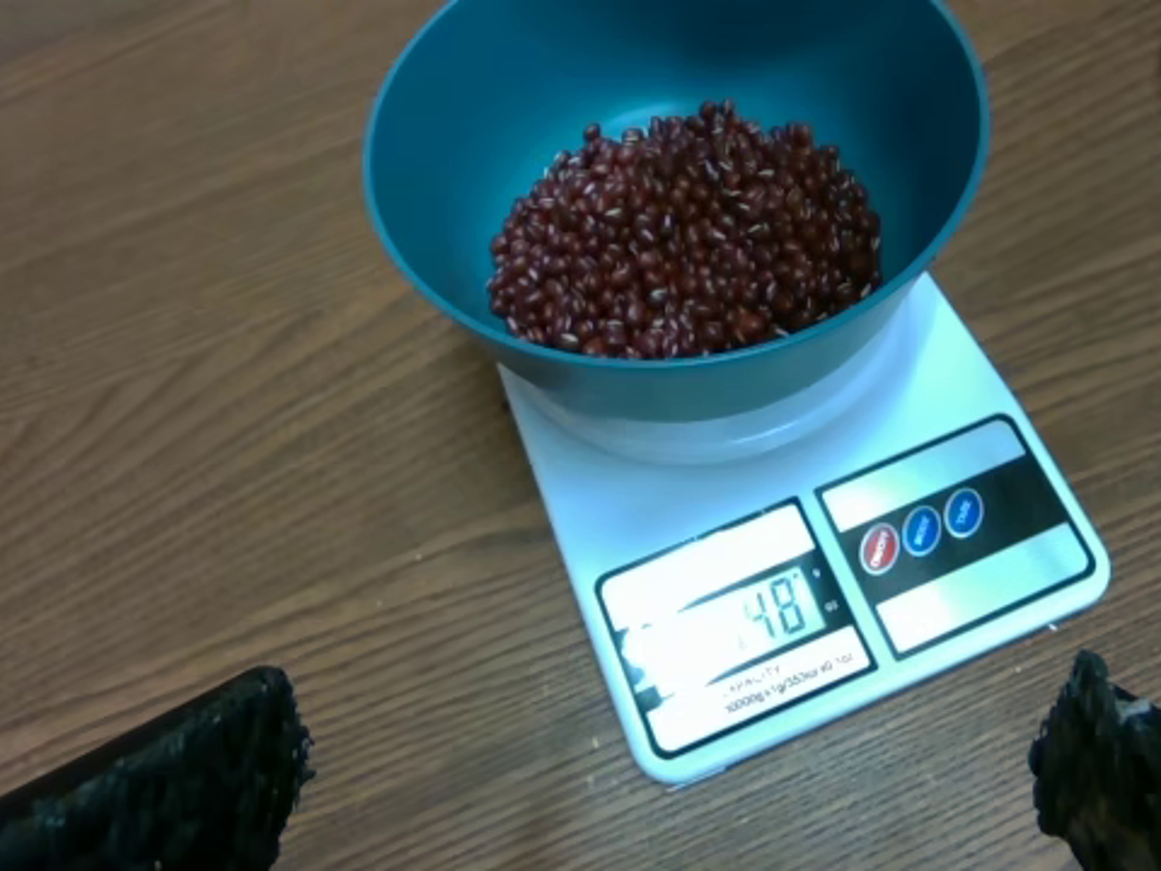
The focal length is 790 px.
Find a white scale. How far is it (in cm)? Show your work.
Location: (821, 543)
Edge pixels: (571, 585), (1032, 429)
Span in pixels = sqrt((1032 - 571)^2 + (585 - 429)^2) = 487 px
Real span: about 15.1 cm
Depth = focal length * real span / span in pixels = 790 * 15.1 / 487 = 24.5 cm
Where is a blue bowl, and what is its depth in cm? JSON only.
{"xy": [521, 68], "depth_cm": 26.1}
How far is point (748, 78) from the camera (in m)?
0.279
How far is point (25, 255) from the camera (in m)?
0.347
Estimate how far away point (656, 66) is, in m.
0.279
